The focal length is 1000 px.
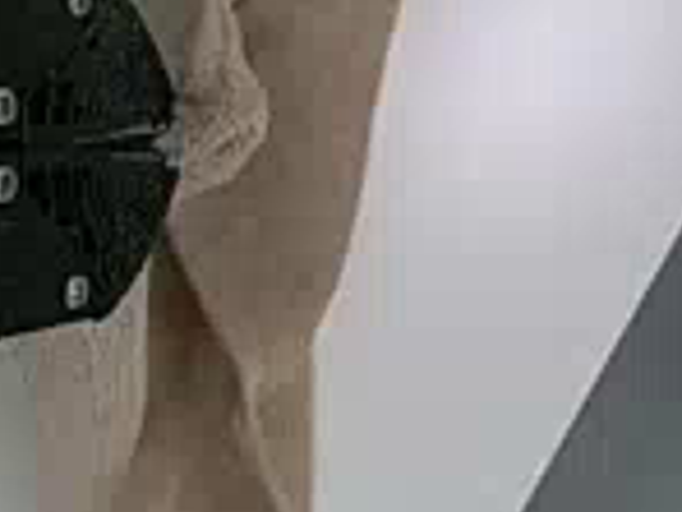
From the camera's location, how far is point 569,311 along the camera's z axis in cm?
51.0

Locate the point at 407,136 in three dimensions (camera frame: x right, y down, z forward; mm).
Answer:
(30, -52, 435)

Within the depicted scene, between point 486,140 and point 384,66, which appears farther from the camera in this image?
point 486,140

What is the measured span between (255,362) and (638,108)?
0.262m

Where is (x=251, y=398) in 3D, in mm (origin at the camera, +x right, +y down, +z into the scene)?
(-31, 51, 386)

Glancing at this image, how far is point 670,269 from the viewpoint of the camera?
1.863m

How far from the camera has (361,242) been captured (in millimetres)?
430

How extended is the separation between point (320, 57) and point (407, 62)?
6.1 centimetres

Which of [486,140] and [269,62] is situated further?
[486,140]

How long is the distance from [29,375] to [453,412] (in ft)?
0.648

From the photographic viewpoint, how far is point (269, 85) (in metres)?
0.373

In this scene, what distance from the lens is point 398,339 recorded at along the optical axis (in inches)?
17.71

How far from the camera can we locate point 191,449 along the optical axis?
0.392 metres

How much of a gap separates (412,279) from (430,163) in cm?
5.2

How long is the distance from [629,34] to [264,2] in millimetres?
223

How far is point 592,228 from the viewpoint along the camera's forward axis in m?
0.512

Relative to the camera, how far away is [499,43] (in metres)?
0.457

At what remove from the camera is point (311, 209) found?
38.3 cm

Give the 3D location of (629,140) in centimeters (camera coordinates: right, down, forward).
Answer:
(15.4, -6.1, 51.8)

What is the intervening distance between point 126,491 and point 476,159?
20.1cm
